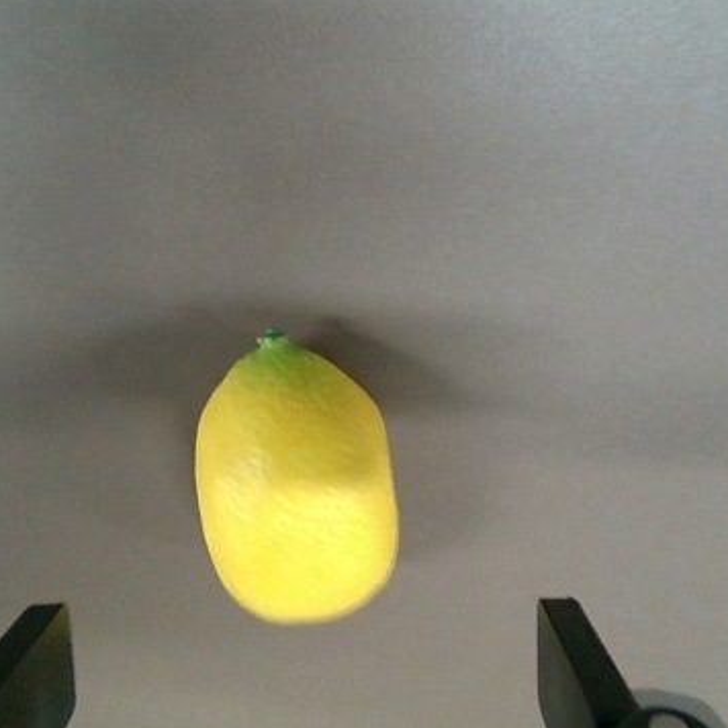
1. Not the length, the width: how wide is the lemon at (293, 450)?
roughly 0.055 m
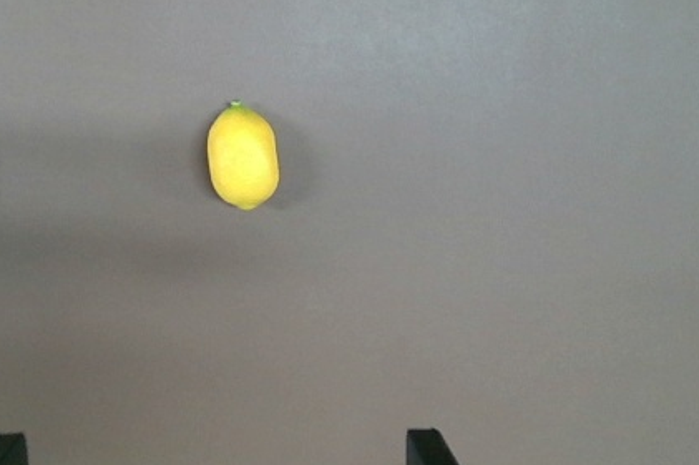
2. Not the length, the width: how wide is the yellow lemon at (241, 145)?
roughly 0.055 m
